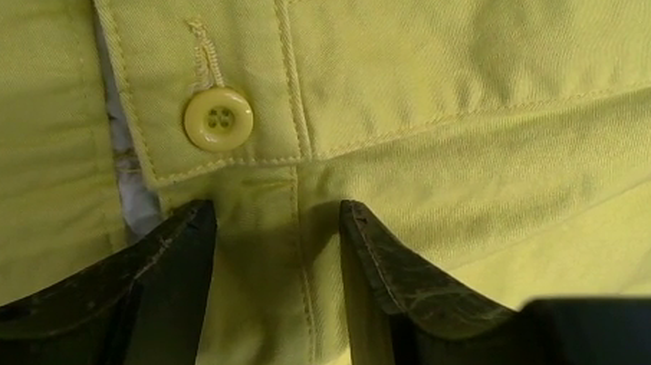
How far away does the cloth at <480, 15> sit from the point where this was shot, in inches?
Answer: 5.7 in
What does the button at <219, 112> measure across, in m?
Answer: 0.015 m
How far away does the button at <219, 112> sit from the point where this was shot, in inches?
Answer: 5.0 in
